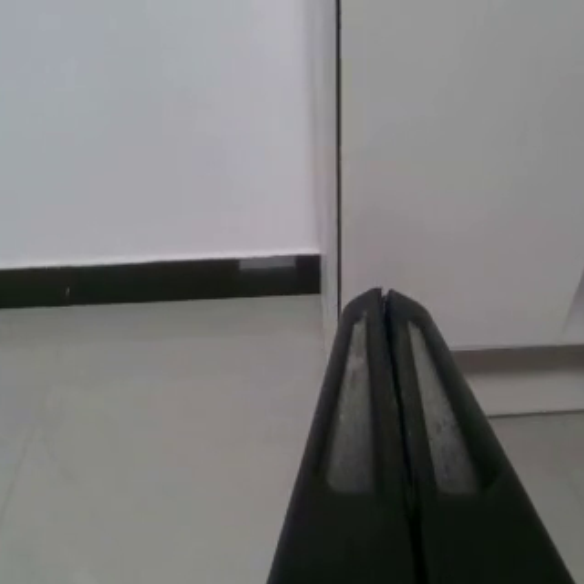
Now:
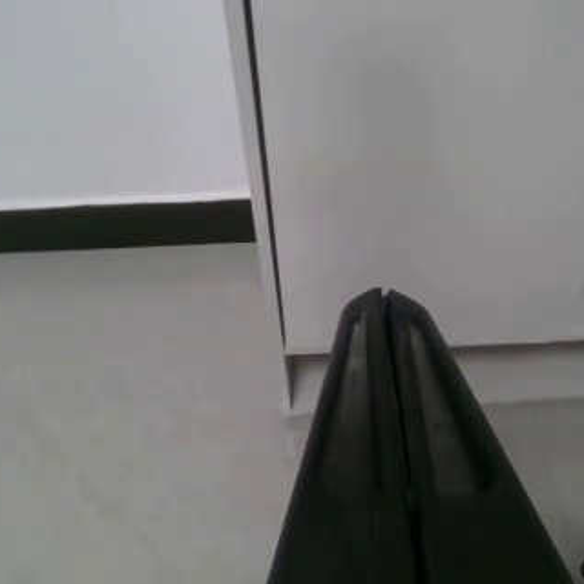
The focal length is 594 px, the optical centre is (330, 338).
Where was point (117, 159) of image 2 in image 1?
[193, 221]
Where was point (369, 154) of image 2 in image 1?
[416, 176]
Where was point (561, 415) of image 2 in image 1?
[572, 423]
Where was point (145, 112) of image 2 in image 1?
[220, 181]
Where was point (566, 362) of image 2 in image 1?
[573, 379]
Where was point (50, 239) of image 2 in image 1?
[128, 291]
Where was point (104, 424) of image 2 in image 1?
[178, 436]
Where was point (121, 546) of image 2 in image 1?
[197, 533]
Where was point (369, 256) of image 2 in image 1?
[413, 262]
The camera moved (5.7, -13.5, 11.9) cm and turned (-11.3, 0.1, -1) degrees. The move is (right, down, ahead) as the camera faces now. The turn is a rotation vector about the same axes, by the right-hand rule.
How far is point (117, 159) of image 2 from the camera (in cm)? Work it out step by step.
Match in image 1: (193, 221)
Lens distortion: small
Corrected for the turn = (193, 221) rotated by (11.3, -0.1, 1) degrees = (187, 90)
Parallax in x = 187 - 117 = 70 px
Pixels from centre = 187 - 330 = -143 px
Depth = (focal length * move right - pixels from centre * move ahead) / parallax = (594 * 5.7 - (-143) * 11.9) / 70 = (3385.8 - (-1701.7)) / 70 = 5087.5 / 70 = 72.7 cm
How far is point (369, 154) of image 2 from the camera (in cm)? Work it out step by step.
Match in image 1: (416, 176)
Lens distortion: small
Corrected for the turn = (416, 176) rotated by (11.3, -0.1, 1) degrees = (426, 43)
Parallax in y = 43 - 154 = -111 px
Pixels from centre = 43 - 338 = -295 px
Depth = (focal length * move down - pixels from centre * move ahead) / parallax = (594 * (-13.5) - (-295) * 11.9) / (-111) = (-8019 - (-3510.5)) / (-111) = -4508.5 / (-111) = 40.6 cm
